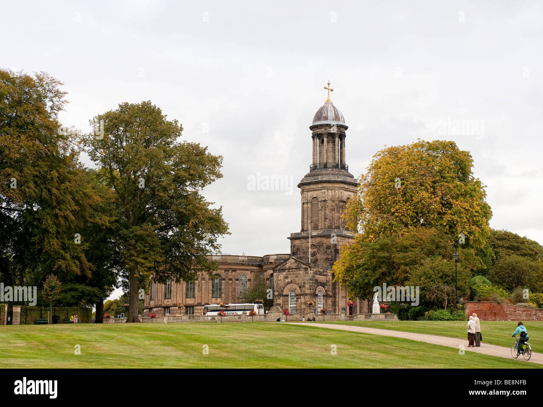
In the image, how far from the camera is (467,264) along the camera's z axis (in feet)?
185

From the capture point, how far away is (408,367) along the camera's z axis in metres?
25.1

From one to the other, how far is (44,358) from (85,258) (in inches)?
895

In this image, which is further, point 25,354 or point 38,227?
point 38,227

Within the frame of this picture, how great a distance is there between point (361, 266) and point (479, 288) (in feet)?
33.3

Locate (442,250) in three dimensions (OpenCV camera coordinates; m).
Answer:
(13.24, 3.66, 55.15)

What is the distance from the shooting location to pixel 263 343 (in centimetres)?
3281

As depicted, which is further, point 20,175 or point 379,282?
point 379,282

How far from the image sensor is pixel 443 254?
2176 inches

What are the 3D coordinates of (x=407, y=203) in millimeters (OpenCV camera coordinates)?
(11600, 18, 60802)

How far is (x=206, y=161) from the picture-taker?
54210 mm

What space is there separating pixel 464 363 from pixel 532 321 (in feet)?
83.1

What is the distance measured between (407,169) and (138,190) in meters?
23.7

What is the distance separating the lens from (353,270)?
63.0 metres

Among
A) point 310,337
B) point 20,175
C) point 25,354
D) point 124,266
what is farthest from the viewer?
point 124,266

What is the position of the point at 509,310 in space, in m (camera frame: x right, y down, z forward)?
(17.23, 7.77, 51.44)

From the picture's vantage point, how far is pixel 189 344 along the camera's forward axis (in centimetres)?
3185

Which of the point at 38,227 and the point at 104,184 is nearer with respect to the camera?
the point at 38,227

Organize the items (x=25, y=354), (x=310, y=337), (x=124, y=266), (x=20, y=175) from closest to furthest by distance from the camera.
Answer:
(x=25, y=354)
(x=310, y=337)
(x=20, y=175)
(x=124, y=266)

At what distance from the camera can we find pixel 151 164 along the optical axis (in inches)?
2050

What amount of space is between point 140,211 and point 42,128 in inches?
424

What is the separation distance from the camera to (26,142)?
43348 millimetres

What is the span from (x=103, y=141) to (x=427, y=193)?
26862 millimetres
